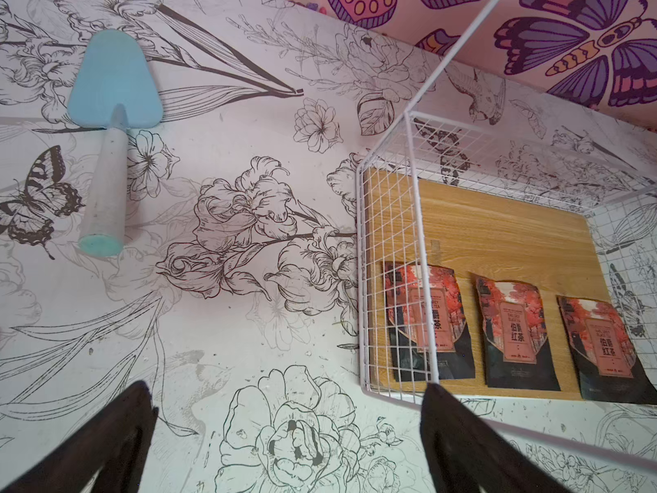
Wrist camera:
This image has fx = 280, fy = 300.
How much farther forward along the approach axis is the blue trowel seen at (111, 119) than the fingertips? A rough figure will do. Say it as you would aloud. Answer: nineteen centimetres
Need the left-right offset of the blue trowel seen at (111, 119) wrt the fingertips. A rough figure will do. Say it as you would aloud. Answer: left fifteen centimetres
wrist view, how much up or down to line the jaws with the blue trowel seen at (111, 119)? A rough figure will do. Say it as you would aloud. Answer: up seven centimetres
